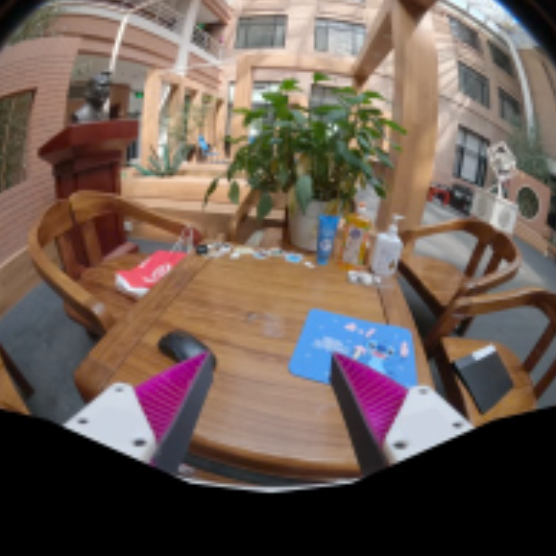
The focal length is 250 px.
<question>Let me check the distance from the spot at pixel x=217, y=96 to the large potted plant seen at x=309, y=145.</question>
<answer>7.003 metres</answer>
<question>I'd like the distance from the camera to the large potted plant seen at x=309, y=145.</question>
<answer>1.057 metres</answer>
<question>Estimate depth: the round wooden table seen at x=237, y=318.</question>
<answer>0.548 metres</answer>
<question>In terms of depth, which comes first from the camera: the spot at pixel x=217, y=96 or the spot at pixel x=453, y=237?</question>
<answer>the spot at pixel x=453, y=237</answer>
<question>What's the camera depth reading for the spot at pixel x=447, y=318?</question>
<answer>0.750 metres</answer>
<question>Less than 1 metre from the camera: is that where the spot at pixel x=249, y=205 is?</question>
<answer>no</answer>
